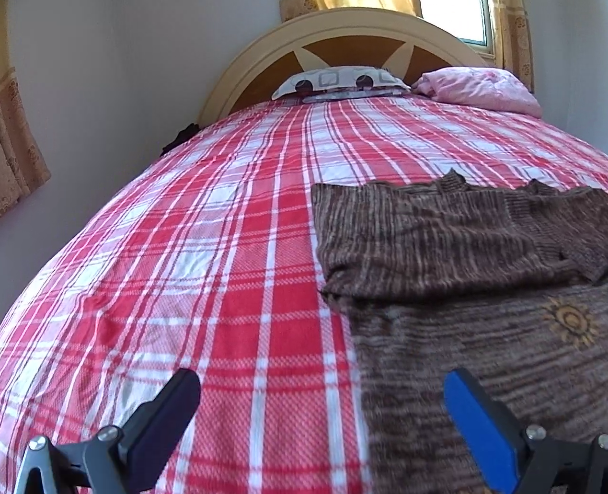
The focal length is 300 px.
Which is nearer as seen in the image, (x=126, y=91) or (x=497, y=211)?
(x=497, y=211)

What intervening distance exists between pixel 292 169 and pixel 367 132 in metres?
0.274

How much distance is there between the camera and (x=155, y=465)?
5.9 cm

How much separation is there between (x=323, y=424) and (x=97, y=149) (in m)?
1.757

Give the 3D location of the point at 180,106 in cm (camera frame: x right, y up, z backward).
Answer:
(-78.0, 91.0, -159.8)

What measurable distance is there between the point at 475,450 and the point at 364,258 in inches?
5.80

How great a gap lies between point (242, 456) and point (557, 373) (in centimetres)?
18.5

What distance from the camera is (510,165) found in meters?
0.384

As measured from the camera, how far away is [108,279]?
0.904 ft

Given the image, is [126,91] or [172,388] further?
[126,91]

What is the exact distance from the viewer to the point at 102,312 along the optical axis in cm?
22.7

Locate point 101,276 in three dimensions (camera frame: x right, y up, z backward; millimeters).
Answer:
(-235, -25, -282)

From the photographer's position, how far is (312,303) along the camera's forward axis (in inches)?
7.99

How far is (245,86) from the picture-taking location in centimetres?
150.3

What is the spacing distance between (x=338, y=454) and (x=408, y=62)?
177.0 cm

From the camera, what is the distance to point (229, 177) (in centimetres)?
47.1

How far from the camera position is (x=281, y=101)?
124.2cm

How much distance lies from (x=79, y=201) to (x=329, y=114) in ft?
4.046

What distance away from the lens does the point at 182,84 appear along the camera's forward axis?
1521 mm

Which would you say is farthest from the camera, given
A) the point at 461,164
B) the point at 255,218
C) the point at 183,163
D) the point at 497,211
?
the point at 183,163

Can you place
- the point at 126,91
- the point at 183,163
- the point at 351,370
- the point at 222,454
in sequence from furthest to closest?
the point at 126,91, the point at 183,163, the point at 351,370, the point at 222,454

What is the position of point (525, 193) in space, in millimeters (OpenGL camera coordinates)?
(244, 70, -257)

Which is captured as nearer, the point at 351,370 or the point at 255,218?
the point at 351,370
